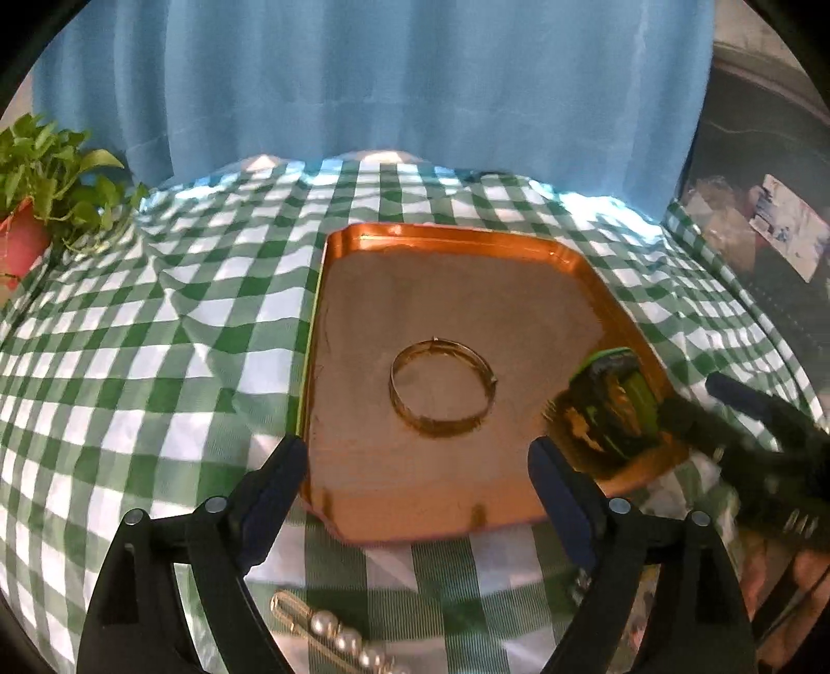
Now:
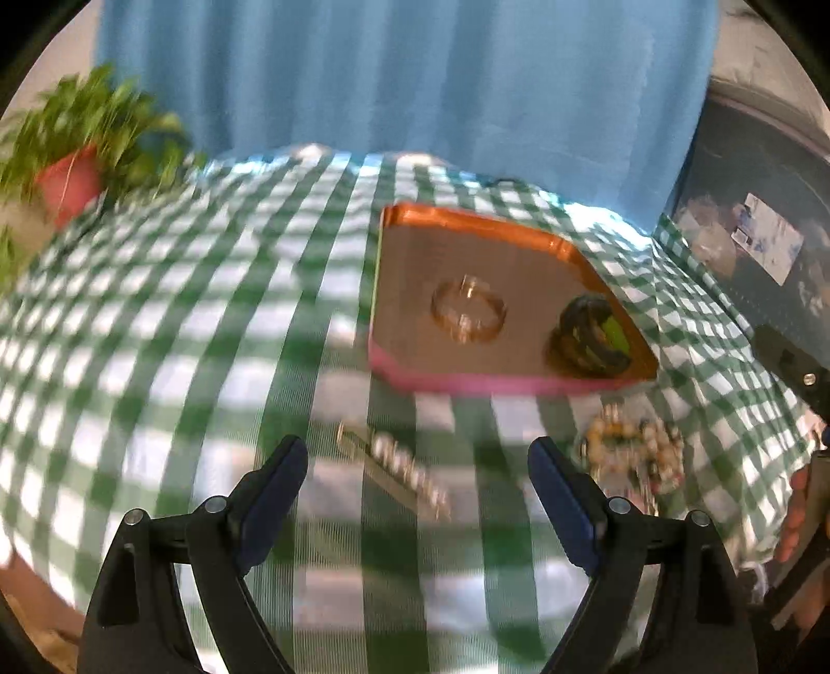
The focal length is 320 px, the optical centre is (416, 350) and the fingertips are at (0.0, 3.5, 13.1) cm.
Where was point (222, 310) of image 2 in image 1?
[140, 419]
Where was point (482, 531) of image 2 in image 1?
out of view
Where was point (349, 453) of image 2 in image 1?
[288, 628]
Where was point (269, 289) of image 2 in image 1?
[186, 384]
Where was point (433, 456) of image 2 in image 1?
[390, 632]
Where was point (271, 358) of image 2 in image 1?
[188, 491]
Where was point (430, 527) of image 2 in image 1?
out of view
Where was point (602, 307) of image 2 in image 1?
[625, 366]
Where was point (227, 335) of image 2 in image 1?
[145, 457]
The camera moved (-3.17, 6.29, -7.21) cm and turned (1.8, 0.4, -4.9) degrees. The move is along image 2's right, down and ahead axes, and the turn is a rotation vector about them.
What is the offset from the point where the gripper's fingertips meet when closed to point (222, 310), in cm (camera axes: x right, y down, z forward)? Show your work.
Same point in image 1: (140, 419)
Lens distortion: too large to triangulate
Depth by eye ≈ 21.3 cm
Right of the camera ≈ -14.9 cm
Down from the camera ≈ -3.0 cm
Offset = (right, down, depth) - fingertips = (-14.9, -3.0, 21.3) - (0.0, 3.5, 13.1) = (-14.9, -6.5, 8.2) cm
Between the fingers? no
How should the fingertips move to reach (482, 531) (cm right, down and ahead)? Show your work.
Same point in image 1: out of view, so can't triangulate
Depth by eye ≈ 14.2 cm
Right of the camera ≈ 3.4 cm
Down from the camera ≈ 9.2 cm
Offset = (right, down, depth) - fingertips = (3.4, 9.2, 14.2) - (0.0, 3.5, 13.1) = (3.4, 5.7, 1.1) cm
Between the fingers? no
